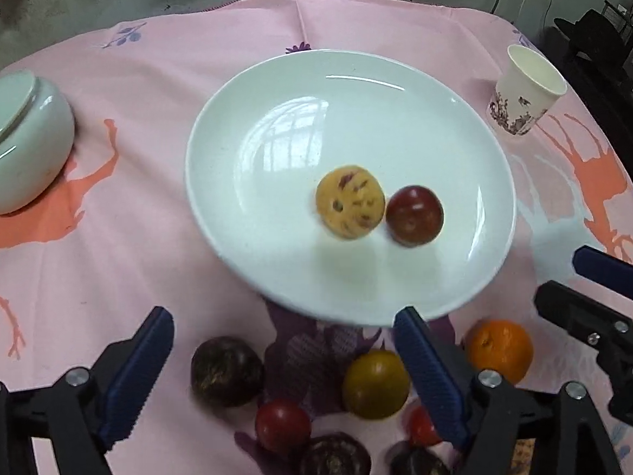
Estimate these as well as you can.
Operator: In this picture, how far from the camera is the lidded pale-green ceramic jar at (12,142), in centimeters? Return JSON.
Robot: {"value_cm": 19.5}
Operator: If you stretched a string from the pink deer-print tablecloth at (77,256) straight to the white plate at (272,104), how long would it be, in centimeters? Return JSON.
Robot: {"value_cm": 20.4}
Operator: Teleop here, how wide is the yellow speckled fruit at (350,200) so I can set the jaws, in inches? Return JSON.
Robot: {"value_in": 1.8}
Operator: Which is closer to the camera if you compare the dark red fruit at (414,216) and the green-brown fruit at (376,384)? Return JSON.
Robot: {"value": "green-brown fruit"}
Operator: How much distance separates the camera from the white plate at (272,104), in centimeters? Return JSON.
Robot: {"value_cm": 27.9}
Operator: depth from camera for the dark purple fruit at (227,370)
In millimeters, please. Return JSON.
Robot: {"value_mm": 170}
